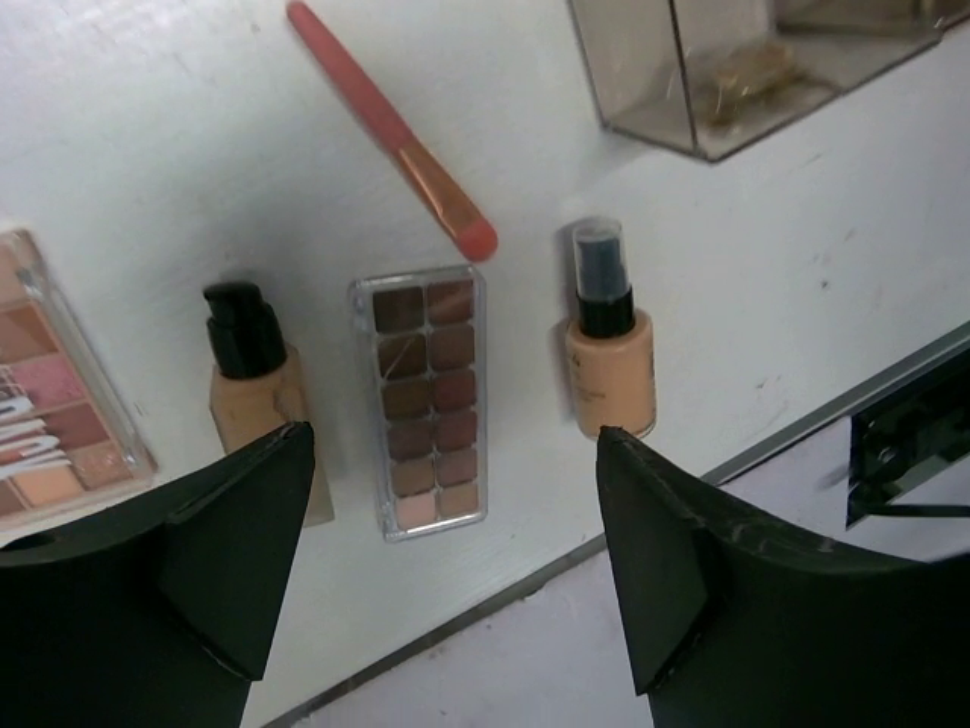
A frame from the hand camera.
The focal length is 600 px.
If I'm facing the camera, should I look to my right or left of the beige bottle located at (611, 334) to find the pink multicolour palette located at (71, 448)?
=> Right.
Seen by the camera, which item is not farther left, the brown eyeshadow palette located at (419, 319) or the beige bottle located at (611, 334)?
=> The beige bottle.
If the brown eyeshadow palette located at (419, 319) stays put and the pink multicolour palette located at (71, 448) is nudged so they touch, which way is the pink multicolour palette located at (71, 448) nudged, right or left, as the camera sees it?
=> Right.
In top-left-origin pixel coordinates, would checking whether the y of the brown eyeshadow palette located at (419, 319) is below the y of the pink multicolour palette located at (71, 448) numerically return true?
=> Yes.
